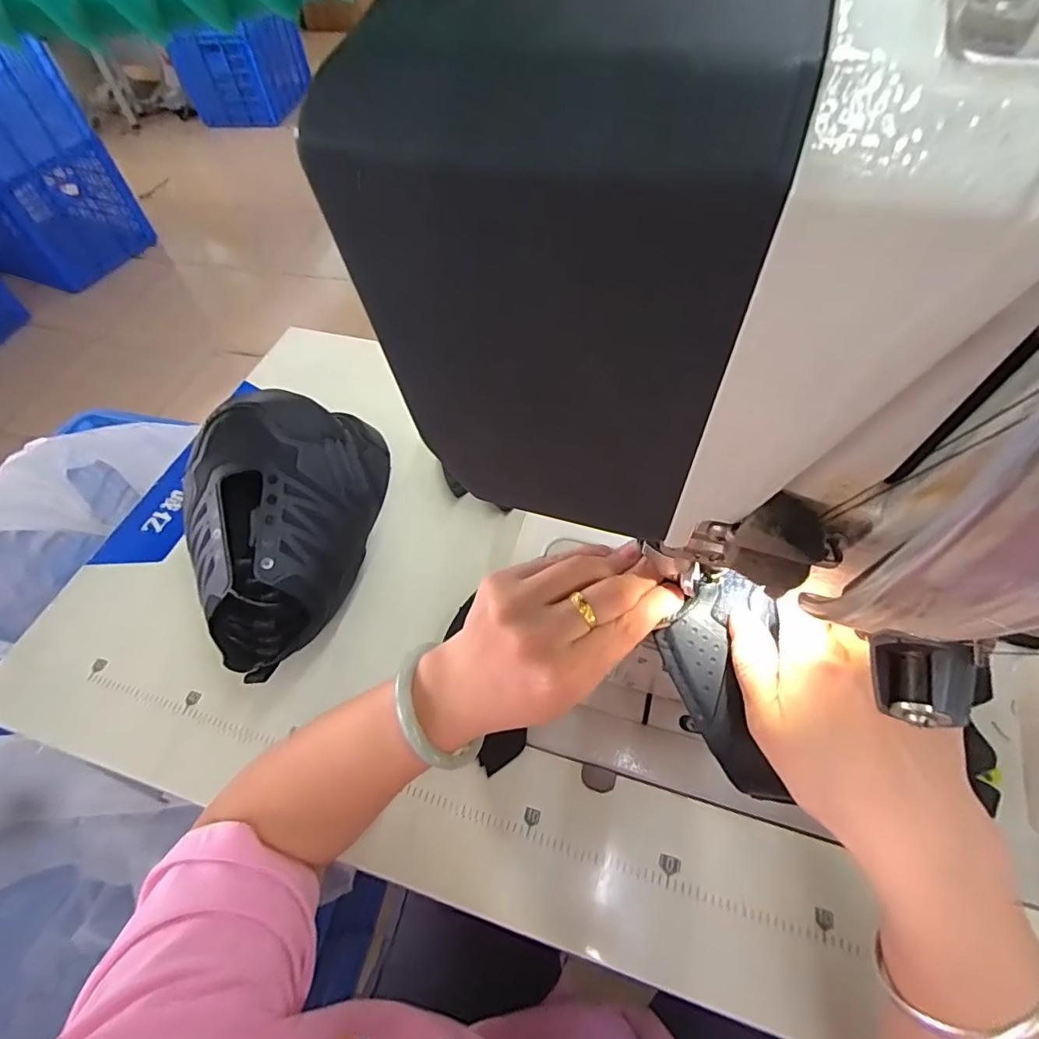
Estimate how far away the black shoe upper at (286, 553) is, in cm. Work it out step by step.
Endpoints: (260, 389), (260, 682)
Physical size: about 25.4 cm
Size in pixels = 682 - 389 = 293 px
Focal length: about 540 px
Distance = focal length * physical size / size in pixels = 540 * 25.4 / 293 = 46.8 cm
